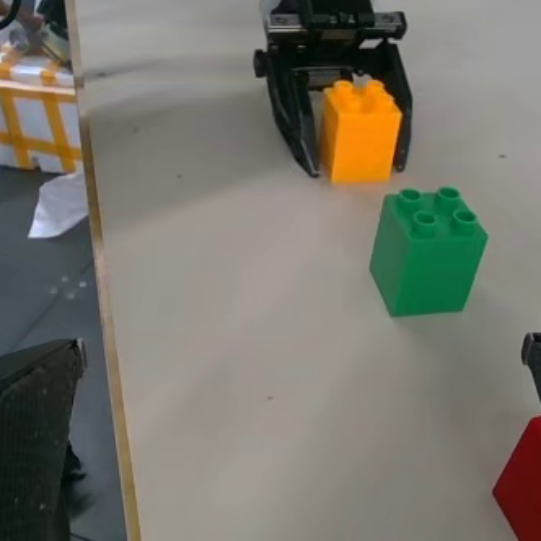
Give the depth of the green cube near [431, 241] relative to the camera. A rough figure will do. Around 24 centimeters
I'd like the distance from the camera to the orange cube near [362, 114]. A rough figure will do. Around 31 centimeters
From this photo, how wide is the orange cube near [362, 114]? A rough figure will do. Around 4 centimeters
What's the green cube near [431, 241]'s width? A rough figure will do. Around 5 centimeters
